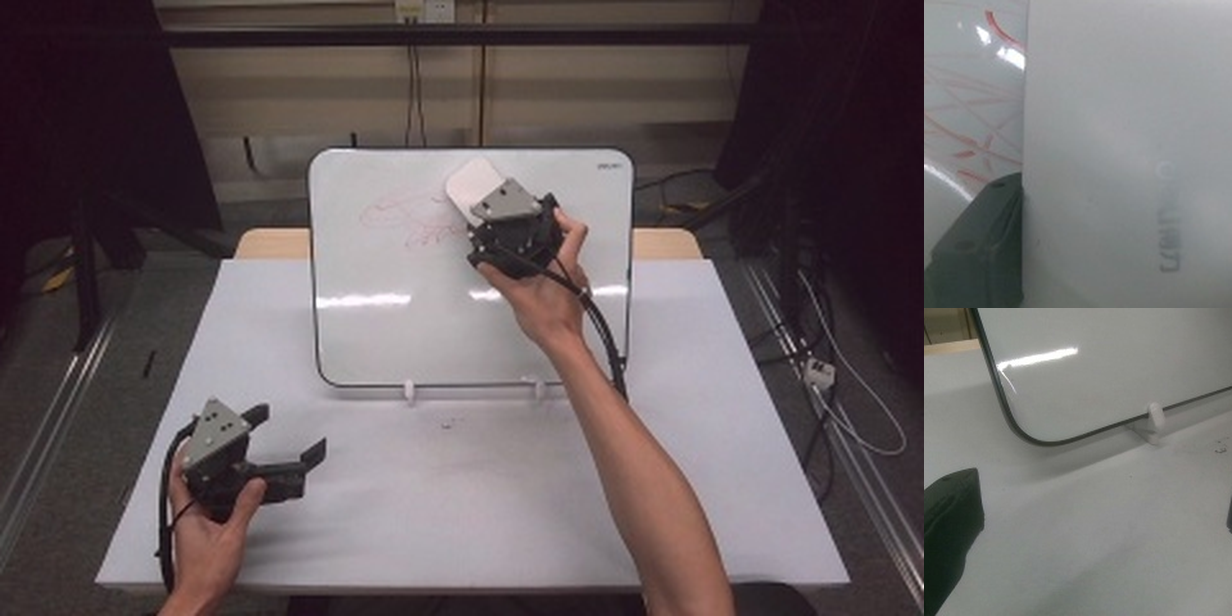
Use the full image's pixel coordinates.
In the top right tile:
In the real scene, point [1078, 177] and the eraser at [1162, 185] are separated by 17 millimeters, point to point.
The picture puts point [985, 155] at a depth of 125 millimeters.
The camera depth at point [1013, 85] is 129 millimeters.
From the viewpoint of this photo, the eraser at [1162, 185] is 84 millimeters away.
